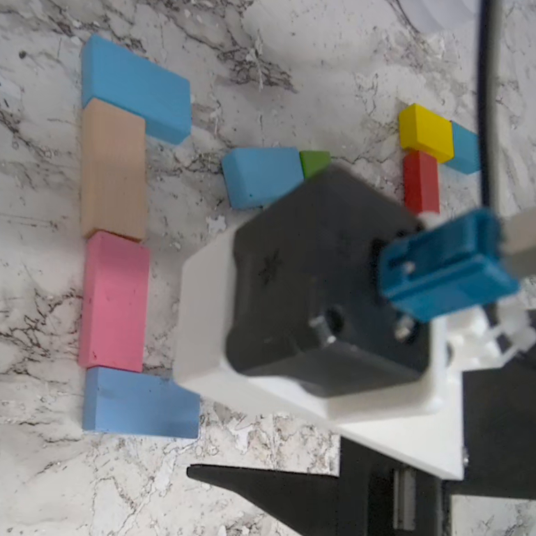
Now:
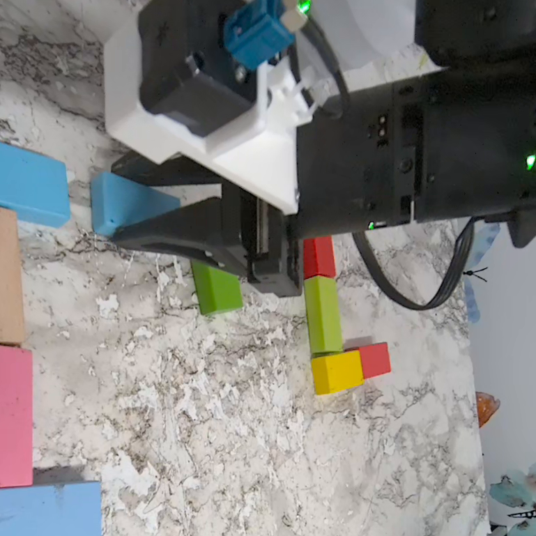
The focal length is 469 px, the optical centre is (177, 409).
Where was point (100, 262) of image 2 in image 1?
[212, 183]
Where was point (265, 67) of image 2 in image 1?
moved
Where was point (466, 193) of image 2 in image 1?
moved
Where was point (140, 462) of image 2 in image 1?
hidden
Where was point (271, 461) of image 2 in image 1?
hidden
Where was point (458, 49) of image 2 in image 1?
moved
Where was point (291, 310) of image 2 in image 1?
hidden
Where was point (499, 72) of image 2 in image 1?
moved
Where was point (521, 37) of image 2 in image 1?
moved
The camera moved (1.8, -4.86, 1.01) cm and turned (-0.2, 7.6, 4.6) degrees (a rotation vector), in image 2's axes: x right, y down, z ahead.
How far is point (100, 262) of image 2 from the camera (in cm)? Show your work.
Same point in image 1: (212, 183)
Lens distortion: small, but non-square pixels can throw off triangulation
Estimated depth ~ 27.2 cm
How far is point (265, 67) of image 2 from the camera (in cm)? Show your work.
Same point in image 1: it moved, so can't triangulate
Estimated depth ~ 15.7 cm
